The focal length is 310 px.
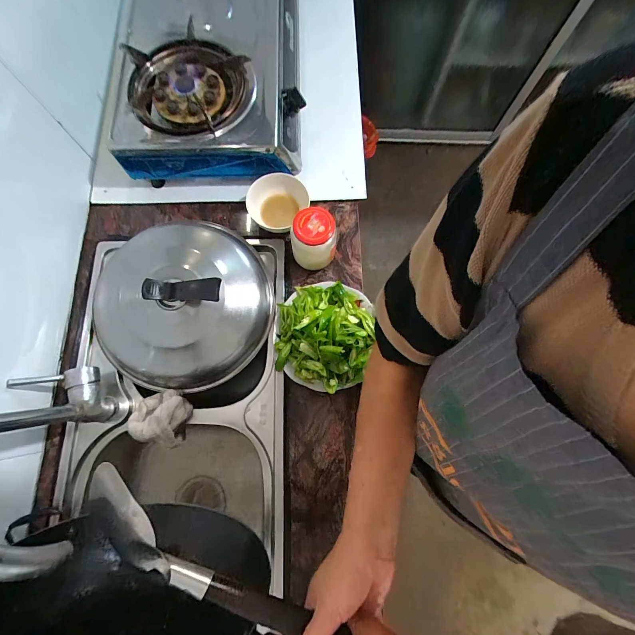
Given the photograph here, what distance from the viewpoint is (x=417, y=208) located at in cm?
164.0

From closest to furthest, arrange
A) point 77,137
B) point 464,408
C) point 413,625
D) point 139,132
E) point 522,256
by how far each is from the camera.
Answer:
point 522,256 → point 464,408 → point 139,132 → point 77,137 → point 413,625

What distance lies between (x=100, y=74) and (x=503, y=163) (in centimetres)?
117.2

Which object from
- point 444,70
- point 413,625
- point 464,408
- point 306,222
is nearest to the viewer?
point 464,408

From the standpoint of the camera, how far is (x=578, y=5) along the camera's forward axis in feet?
3.326

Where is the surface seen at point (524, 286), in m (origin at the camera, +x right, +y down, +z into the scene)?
(0.126, -0.019, 0.188)

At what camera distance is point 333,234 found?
1.786 ft

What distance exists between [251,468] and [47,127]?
0.789 m

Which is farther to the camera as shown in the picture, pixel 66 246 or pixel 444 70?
pixel 444 70

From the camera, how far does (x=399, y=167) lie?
150.4 centimetres

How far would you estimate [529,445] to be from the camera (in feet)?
0.650

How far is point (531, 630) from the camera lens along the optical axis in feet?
3.755

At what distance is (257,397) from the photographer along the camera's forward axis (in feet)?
1.912

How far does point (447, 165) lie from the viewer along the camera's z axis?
156.7 cm

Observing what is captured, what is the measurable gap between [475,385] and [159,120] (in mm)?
754

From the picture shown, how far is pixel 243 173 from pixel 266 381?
43.9 centimetres

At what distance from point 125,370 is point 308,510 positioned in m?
0.414

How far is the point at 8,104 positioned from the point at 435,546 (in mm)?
1920

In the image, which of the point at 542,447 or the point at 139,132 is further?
the point at 139,132

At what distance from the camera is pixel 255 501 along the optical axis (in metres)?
0.699

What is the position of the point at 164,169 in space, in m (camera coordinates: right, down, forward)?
(-0.316, -0.306, 0.641)

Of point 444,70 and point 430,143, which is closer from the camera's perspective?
point 444,70

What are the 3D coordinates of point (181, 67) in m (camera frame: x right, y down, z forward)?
(-0.277, -0.509, 0.633)
